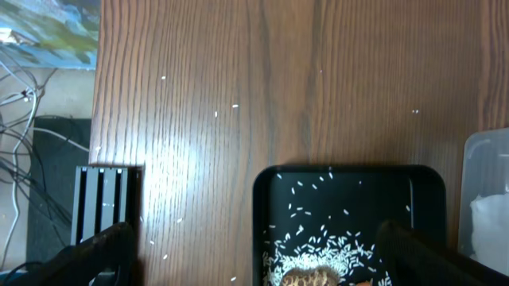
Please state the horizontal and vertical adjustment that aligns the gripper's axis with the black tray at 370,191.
12.7cm to the right and 10.1cm down.
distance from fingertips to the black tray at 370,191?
23.1cm.
